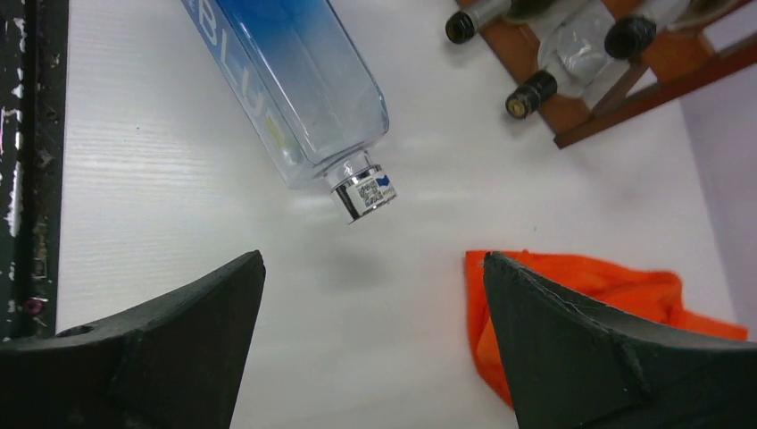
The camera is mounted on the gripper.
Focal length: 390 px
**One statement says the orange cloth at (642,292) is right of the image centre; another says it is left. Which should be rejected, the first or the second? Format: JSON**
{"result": "the second"}

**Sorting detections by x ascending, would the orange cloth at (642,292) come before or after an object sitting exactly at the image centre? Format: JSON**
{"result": "after"}

